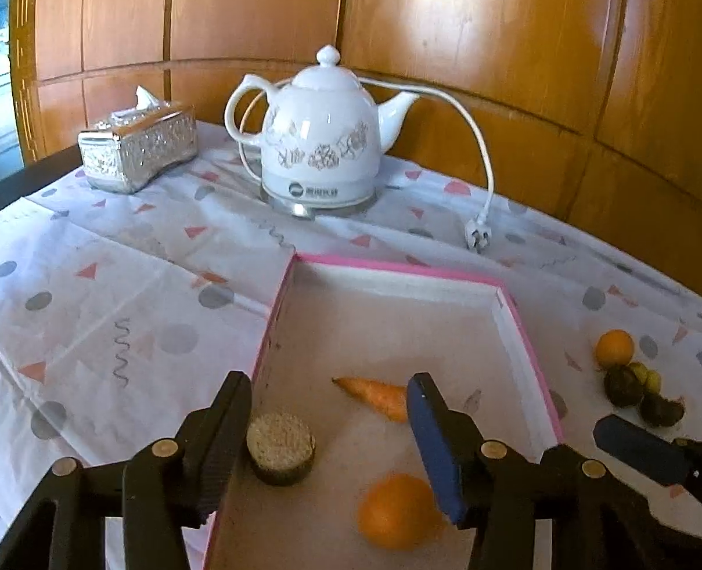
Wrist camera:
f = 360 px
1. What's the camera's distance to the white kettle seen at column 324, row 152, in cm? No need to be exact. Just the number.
36
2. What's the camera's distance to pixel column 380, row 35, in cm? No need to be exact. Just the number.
42
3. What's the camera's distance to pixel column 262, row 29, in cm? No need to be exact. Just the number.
46
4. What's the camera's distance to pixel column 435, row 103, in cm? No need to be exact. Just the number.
45
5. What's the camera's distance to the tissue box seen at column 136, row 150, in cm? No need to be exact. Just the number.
39
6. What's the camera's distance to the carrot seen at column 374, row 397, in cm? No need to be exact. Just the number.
21
